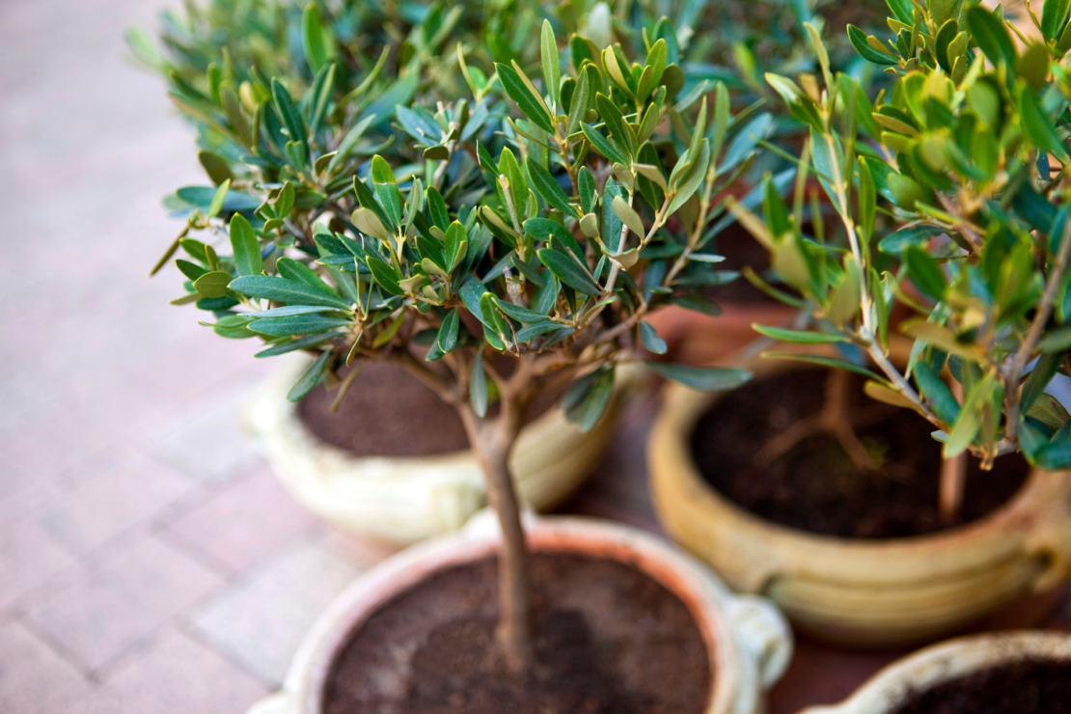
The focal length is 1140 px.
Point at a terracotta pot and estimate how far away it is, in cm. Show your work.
Position in the image: (422, 479)
Endpoints: (274, 469), (599, 459)
Apparent size = sqrt((599 - 274)^2 + (469 - 459)^2) = 325 px
Actual size ≈ 29.4 cm
Distance = focal length * actual size / apparent size = 1140 * 29.4 / 325 = 103.1 cm
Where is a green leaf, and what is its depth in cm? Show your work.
Position in the image: (825, 363)
Endpoints: (762, 352), (884, 378)
Apparent size = sqrt((884 - 762)^2 + (378 - 352)^2) = 125 px
Actual size ≈ 6.4 cm
Distance = focal length * actual size / apparent size = 1140 * 6.4 / 125 = 58.4 cm
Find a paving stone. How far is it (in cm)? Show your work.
Position in the image: (121, 602)
Endpoints: (46, 636), (201, 565)
Apparent size = sqrt((201 - 46)^2 + (636 - 565)^2) = 170 px
Actual size ≈ 16.8 cm
Distance = focal length * actual size / apparent size = 1140 * 16.8 / 170 = 112.7 cm
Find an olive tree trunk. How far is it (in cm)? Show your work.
Position in the image: (514, 543)
Endpoints: (502, 401), (523, 669)
Apparent size = sqrt((523 - 502)^2 + (669 - 401)^2) = 269 px
Actual size ≈ 19.1 cm
Distance = focal length * actual size / apparent size = 1140 * 19.1 / 269 = 80.9 cm
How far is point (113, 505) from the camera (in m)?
1.265
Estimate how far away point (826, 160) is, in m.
0.620
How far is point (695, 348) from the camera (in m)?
1.258
